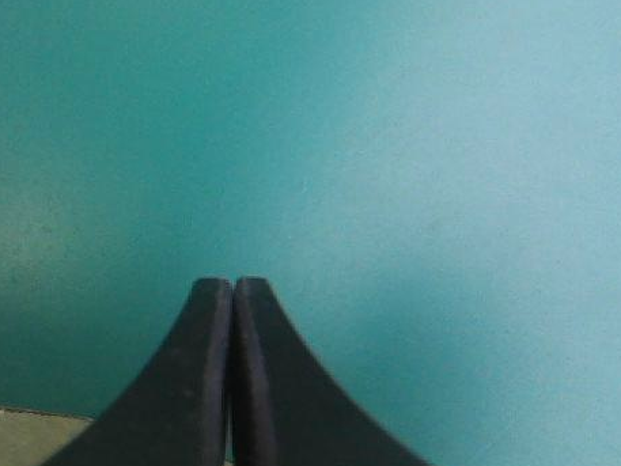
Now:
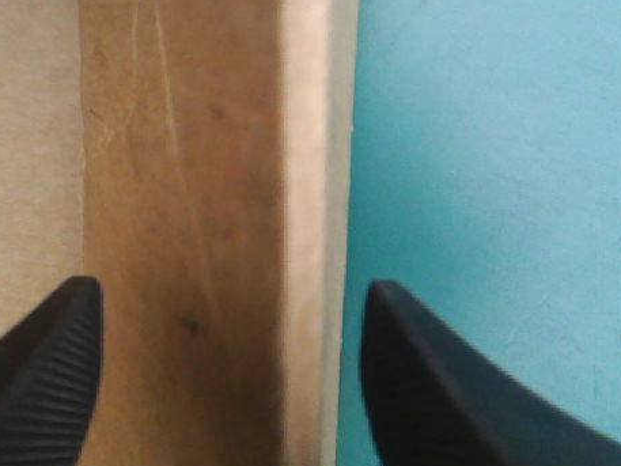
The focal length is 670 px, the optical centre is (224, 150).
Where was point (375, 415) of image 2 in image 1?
on the gripper
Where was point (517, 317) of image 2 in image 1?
out of view
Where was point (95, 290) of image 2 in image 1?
on the gripper
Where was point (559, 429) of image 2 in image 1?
on the gripper
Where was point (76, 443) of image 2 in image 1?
on the gripper
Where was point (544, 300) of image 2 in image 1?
out of view
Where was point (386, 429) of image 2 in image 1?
on the gripper
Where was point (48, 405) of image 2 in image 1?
on the gripper
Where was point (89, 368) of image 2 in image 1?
on the gripper
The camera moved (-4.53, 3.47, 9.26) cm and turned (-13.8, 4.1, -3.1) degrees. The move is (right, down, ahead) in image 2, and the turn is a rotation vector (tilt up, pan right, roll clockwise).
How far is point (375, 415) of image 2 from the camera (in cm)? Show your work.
Same point in image 1: it moves with the camera, so can't triangulate
Depth ≈ 11.2 cm
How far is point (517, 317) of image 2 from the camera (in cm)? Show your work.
Same point in image 1: out of view, so can't triangulate
Depth ≈ 18.8 cm
